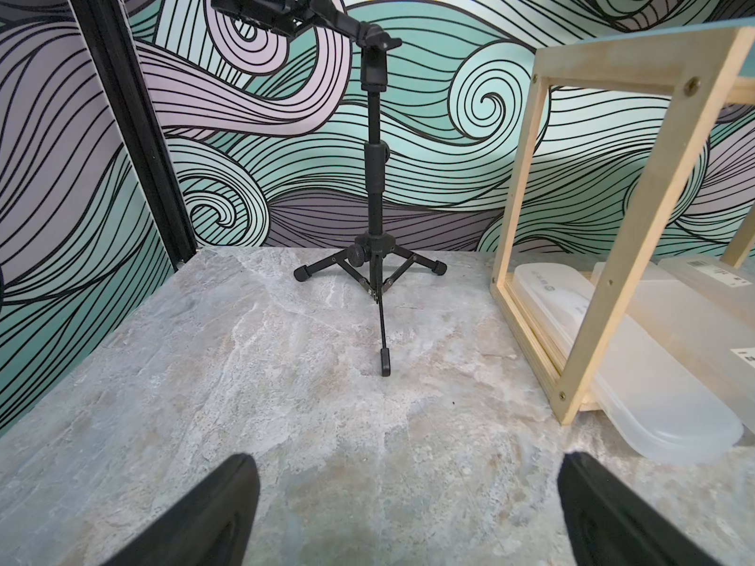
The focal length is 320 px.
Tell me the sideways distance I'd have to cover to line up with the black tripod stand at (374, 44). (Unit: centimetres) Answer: Roughly 2.4 cm left.
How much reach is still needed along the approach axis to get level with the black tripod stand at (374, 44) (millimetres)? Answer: Something like 213 mm.
